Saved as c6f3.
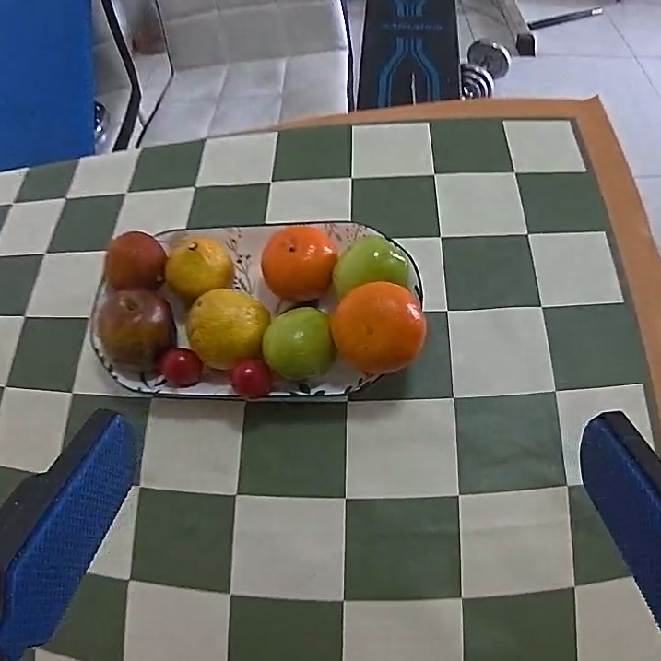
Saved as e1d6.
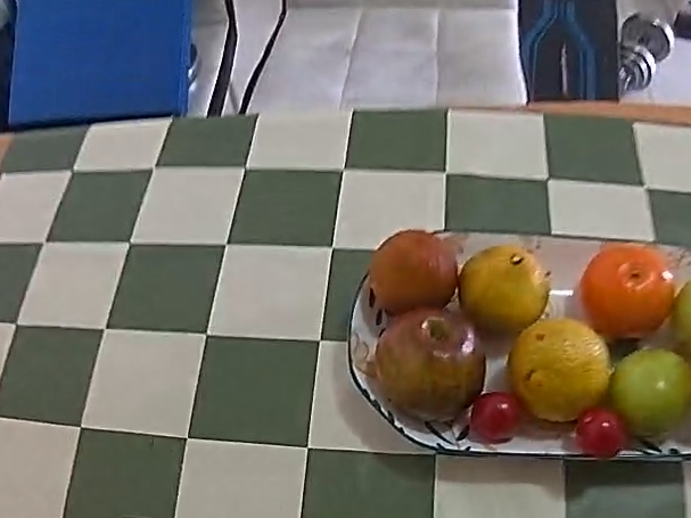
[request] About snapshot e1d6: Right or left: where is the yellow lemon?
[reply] Right.
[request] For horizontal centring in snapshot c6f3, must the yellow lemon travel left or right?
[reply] Right.
